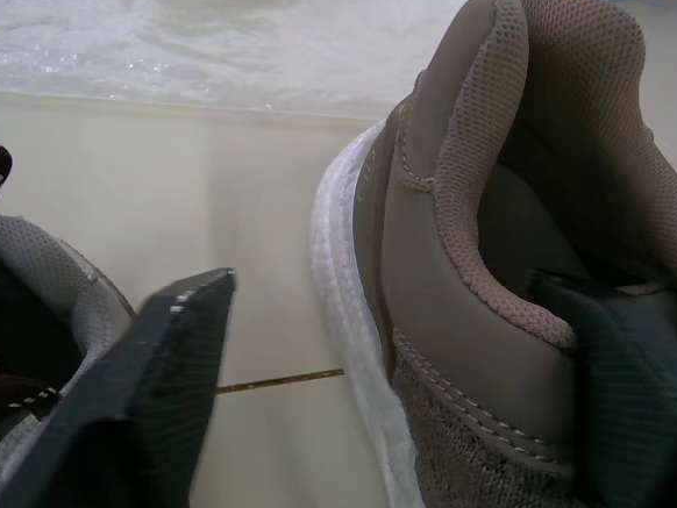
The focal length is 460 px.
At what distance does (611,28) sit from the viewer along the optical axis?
0.08 meters

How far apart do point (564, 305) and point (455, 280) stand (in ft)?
0.06

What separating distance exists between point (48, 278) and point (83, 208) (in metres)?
0.07

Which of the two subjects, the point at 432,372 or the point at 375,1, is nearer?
the point at 432,372

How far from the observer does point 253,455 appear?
142 millimetres

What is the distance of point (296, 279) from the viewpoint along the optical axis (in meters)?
0.17

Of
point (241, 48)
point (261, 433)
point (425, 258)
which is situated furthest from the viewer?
point (241, 48)

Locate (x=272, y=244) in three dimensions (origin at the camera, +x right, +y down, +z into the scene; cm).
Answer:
(-2.5, -0.4, 17.5)

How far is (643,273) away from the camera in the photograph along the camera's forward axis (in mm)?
99

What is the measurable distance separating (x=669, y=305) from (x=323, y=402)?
0.10 metres

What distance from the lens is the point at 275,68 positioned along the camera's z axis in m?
0.22

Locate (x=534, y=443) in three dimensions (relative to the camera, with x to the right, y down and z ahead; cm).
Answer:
(3.1, 3.0, 7.2)

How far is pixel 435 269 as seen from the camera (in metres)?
0.08

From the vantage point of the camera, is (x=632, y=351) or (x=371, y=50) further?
(x=371, y=50)

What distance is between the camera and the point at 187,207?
17.9 cm

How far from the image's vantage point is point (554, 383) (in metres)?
0.07

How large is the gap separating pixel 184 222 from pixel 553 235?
0.13m

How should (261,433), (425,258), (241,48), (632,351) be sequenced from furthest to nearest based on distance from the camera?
(241,48) → (261,433) → (425,258) → (632,351)

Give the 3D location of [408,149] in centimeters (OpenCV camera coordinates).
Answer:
(1.4, -2.1, 9.0)

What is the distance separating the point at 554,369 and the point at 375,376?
8.9cm

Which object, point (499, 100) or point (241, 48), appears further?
point (241, 48)

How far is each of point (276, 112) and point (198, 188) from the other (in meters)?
0.05

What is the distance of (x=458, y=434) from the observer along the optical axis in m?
0.08
